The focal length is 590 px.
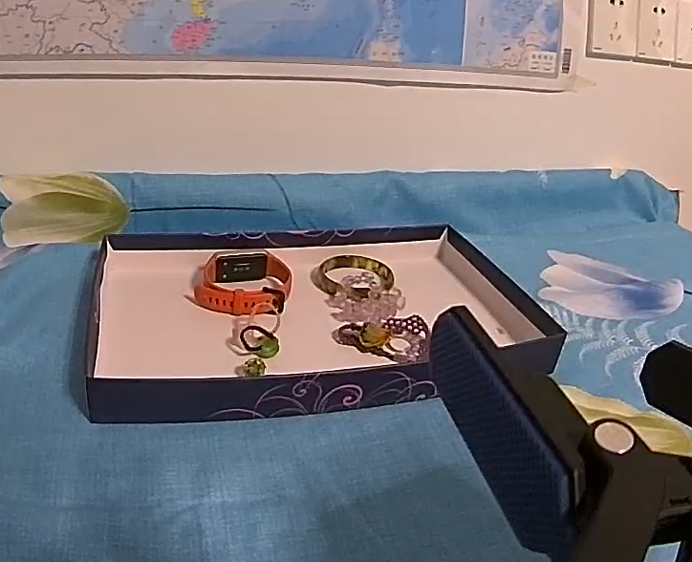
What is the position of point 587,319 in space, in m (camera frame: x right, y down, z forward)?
(0.198, 0.039, 0.453)

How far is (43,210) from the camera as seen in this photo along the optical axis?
1.577 feet

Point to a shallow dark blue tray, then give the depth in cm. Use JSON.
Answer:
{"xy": [253, 399], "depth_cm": 31.0}

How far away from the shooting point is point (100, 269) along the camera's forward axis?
392 mm

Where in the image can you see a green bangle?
(356, 274)

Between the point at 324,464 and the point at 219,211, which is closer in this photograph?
the point at 324,464

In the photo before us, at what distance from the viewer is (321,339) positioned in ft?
1.30

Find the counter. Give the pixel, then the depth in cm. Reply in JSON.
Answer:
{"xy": [90, 536], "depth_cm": 22.6}

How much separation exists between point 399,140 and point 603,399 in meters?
0.34

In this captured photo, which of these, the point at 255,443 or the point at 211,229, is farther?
the point at 211,229

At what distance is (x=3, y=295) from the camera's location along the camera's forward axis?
0.37m

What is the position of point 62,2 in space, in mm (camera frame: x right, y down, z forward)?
(-240, -238, 422)

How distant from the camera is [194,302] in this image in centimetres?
41.5

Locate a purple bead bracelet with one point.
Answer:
[393,335]

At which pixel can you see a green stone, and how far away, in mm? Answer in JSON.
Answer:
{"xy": [264, 345], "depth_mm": 369}

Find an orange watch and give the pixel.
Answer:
(243, 280)

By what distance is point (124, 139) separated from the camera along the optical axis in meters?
0.50

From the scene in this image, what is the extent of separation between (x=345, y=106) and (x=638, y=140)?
42.6 cm

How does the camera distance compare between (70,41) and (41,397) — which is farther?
(70,41)

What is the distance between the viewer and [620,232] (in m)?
0.63

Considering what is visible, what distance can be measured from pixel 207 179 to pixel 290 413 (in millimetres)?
284

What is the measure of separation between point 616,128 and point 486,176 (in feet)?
0.71

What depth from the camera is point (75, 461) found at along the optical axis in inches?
10.36
